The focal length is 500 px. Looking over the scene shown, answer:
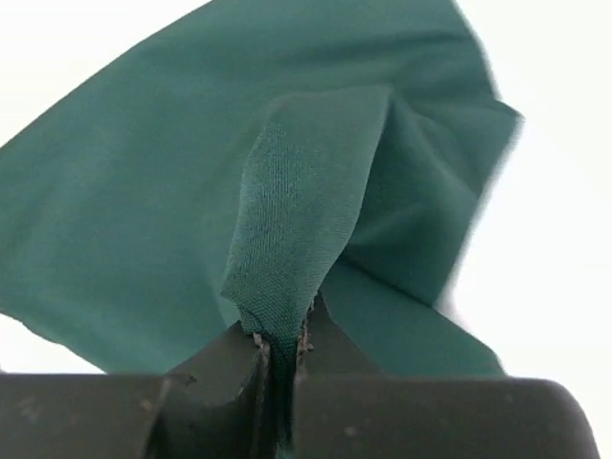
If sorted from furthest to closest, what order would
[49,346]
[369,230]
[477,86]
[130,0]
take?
[49,346] → [130,0] → [477,86] → [369,230]

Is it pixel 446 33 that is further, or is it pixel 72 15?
pixel 72 15

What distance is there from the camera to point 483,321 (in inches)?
11.84

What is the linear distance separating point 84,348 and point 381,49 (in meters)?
0.260

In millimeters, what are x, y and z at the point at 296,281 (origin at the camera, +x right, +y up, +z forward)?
(-2, -11, 107)

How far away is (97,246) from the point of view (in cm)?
31.7

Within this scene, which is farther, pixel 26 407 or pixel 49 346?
pixel 49 346

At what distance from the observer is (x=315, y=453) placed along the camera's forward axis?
0.031 meters

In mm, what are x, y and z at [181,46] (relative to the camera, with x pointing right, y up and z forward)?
(-75, 111, 303)

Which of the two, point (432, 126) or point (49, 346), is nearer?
point (432, 126)

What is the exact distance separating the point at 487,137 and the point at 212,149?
0.163m

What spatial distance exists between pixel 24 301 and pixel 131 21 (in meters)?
0.191

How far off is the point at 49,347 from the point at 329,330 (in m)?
0.310

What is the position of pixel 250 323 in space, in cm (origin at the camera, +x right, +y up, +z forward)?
(-1.1, -1.9, 10.2)

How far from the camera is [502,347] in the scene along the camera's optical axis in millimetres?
300

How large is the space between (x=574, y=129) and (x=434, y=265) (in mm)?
114

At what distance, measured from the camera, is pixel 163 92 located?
0.310m

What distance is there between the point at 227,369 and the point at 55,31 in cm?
32.4

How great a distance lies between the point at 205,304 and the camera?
1.009 feet

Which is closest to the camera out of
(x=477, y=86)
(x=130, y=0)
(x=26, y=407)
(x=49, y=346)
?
(x=26, y=407)

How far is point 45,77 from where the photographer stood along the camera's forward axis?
0.328 m

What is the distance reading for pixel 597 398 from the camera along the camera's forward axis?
0.965ft

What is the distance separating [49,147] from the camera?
32.5 cm
